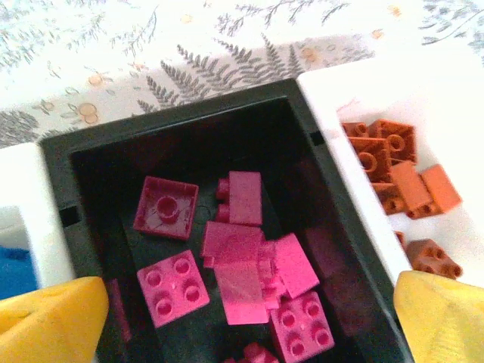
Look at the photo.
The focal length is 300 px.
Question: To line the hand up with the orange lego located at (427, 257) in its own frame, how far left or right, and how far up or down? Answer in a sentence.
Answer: Move the gripper 12.2 cm to the right and 6.1 cm down.

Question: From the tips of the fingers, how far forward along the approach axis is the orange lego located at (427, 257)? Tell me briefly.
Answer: Roughly 8.7 cm ahead of the tips.

